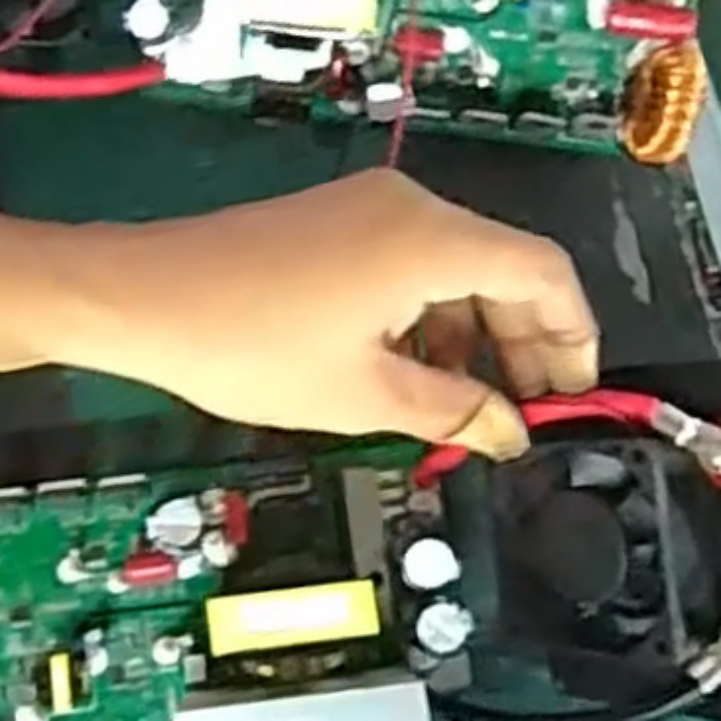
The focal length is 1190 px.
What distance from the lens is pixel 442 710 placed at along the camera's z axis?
0.382 m

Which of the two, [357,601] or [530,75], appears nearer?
[357,601]

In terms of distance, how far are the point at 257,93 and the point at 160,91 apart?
0.114ft

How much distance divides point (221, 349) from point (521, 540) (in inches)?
4.46

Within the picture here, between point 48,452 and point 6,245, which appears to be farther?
point 48,452

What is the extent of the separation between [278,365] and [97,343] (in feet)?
0.161

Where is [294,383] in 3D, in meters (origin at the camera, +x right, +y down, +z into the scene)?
(-0.018, 0.006, 0.322)

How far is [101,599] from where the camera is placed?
38.7 centimetres

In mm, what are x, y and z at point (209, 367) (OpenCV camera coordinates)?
(-41, 2, 318)

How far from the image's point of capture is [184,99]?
1.370 feet

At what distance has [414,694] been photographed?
34.4 centimetres

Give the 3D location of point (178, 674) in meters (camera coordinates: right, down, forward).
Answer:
(-0.058, 0.098, 0.382)

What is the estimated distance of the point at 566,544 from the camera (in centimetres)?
36.2

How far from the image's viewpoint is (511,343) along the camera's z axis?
1.208 ft

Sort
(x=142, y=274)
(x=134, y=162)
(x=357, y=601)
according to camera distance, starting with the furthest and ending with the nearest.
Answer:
(x=134, y=162) > (x=357, y=601) > (x=142, y=274)

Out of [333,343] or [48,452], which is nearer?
[333,343]

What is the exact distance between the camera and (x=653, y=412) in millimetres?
345

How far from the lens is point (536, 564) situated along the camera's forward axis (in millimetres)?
363

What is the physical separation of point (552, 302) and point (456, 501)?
3.78 inches

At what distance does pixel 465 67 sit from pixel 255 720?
224mm

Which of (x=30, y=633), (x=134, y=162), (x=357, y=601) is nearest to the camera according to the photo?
(x=357, y=601)

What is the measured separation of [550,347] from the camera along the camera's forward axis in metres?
0.349

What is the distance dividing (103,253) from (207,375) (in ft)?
0.144
